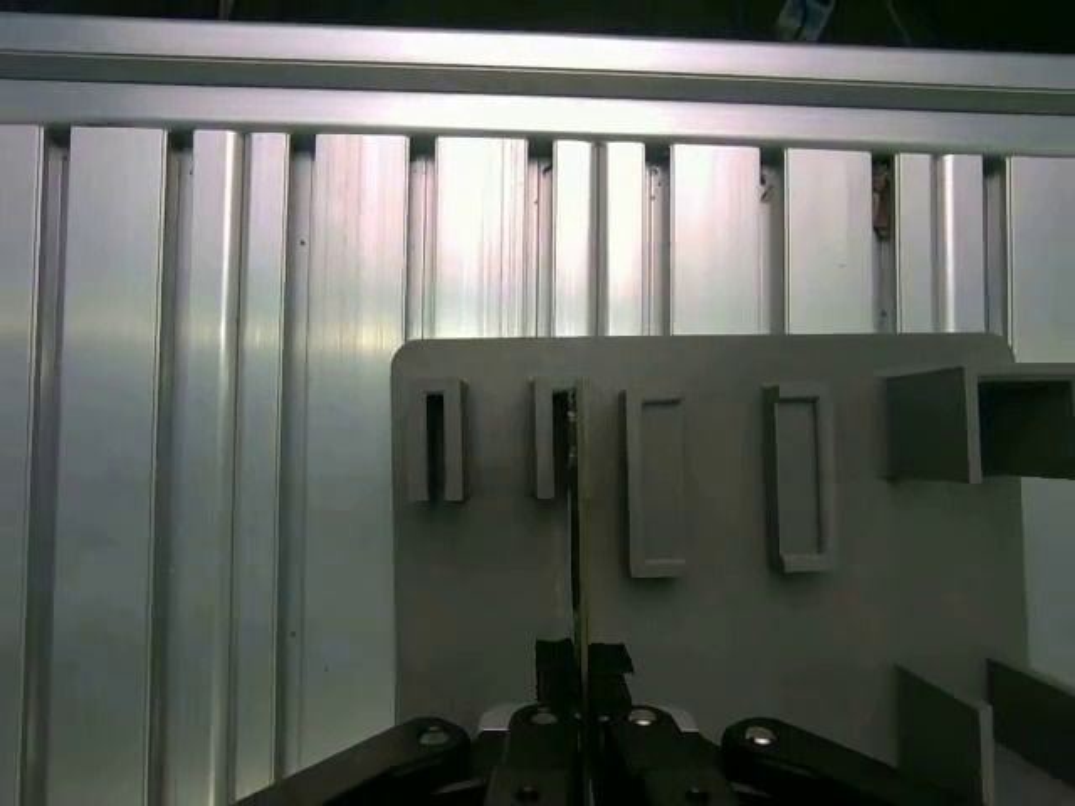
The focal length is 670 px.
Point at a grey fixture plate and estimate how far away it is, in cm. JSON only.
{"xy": [760, 596], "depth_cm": 21.2}
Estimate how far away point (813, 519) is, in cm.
20.5
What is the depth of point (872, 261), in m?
0.229
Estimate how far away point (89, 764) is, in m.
0.209
